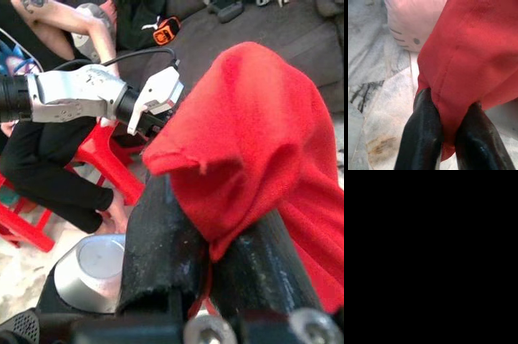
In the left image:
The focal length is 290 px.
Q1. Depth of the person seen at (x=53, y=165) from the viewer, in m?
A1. Depth: 1.078 m.

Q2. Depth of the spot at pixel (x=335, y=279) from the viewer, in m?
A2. Depth: 0.109 m.

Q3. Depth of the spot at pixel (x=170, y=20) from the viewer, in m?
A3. Depth: 1.262 m.

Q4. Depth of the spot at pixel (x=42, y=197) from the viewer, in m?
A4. Depth: 1.120 m.

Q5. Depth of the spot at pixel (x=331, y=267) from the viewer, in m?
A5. Depth: 0.110 m.

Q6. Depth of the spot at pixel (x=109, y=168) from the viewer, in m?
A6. Depth: 1.156 m.

